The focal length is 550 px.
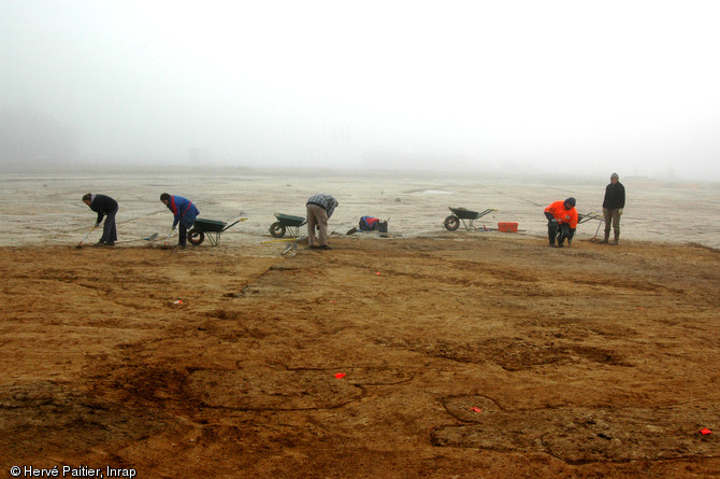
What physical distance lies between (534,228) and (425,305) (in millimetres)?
10135

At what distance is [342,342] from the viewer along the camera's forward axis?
5.62 meters

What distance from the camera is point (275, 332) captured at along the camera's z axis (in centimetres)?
591

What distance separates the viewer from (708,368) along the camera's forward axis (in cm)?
507

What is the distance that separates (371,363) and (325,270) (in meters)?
4.29

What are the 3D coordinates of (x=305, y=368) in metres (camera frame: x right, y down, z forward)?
(-0.49, 1.16, 4.93)

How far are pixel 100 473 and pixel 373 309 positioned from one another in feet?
13.6

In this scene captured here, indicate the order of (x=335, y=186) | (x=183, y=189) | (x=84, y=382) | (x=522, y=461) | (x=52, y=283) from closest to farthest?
(x=522, y=461) < (x=84, y=382) < (x=52, y=283) < (x=183, y=189) < (x=335, y=186)

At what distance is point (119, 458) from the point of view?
3.29 meters

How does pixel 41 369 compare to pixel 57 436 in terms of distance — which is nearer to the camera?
pixel 57 436

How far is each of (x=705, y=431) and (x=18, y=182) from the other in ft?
125

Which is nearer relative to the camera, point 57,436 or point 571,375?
point 57,436

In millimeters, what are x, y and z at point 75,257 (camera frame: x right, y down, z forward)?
(-5104, 328, 9844)

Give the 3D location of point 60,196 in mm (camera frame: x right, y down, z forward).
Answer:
(-12830, -1843, 23500)

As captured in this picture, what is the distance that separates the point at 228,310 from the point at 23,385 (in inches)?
107

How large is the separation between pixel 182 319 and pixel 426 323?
282 centimetres

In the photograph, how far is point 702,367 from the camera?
5.10 meters

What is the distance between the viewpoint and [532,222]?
59.6 ft

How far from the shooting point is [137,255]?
10234 millimetres

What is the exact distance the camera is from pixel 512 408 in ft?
13.8

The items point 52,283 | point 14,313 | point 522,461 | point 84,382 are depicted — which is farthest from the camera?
point 52,283

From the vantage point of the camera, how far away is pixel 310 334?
19.3 feet

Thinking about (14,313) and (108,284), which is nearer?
(14,313)
